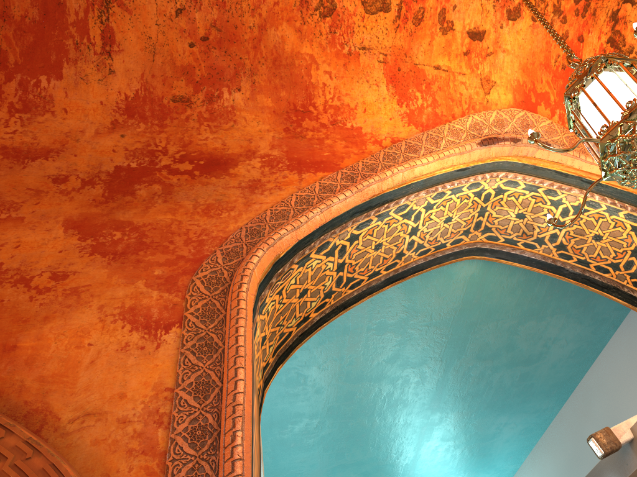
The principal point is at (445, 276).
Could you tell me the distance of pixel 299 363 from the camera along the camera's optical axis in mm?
5522

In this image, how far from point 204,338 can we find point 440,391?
4.56 m

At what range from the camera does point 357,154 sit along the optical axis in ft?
12.0

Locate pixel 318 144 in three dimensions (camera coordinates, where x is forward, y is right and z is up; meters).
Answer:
(3.63, -0.89, 0.91)

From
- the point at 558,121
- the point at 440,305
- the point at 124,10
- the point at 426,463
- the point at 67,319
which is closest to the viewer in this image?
the point at 67,319

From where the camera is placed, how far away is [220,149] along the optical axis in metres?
3.38

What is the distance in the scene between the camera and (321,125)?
369 cm

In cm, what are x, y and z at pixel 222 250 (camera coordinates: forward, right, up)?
(280, -119, 14)

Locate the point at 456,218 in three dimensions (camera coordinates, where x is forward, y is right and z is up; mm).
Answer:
(4349, 79, 473)

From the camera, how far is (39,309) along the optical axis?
2364 mm

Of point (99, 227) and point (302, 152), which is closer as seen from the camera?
point (99, 227)

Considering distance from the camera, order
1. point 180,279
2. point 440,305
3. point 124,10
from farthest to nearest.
point 440,305 → point 124,10 → point 180,279

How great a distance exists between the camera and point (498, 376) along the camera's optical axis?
266 inches

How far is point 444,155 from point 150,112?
1.92 metres

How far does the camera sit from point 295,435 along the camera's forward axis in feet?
21.7

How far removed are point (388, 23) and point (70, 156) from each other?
2229 mm

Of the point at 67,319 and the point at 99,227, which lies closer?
the point at 67,319

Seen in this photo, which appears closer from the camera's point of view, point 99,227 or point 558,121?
point 99,227

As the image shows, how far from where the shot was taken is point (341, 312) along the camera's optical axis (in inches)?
161

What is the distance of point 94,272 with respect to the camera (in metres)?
2.56

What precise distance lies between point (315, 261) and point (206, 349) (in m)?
1.12

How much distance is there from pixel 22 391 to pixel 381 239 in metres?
2.26

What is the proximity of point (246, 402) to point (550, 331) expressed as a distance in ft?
15.0
